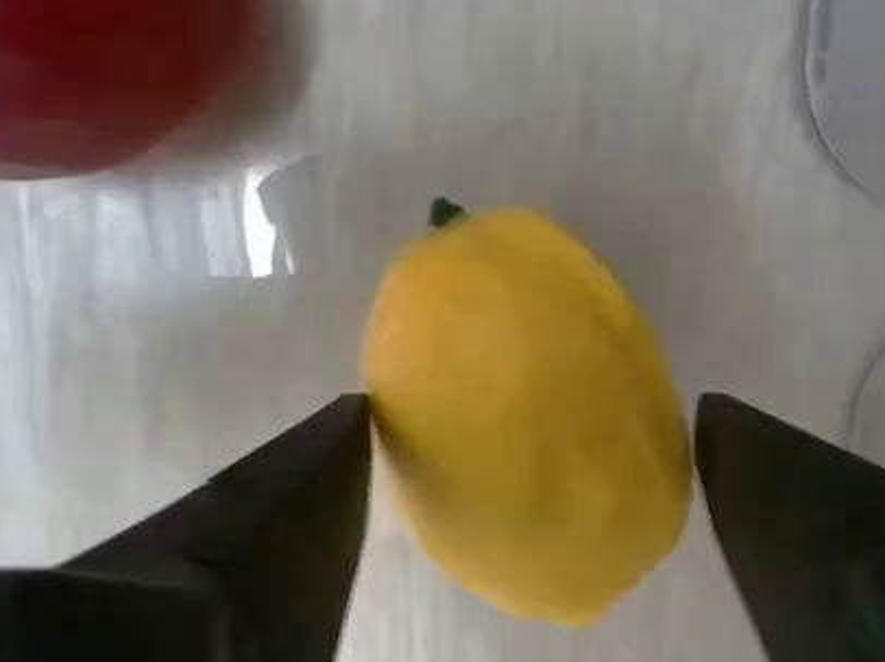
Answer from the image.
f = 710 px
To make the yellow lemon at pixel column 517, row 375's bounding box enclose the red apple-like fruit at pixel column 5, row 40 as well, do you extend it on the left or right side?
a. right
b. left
b
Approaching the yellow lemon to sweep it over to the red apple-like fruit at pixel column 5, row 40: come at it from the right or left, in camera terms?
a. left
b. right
b
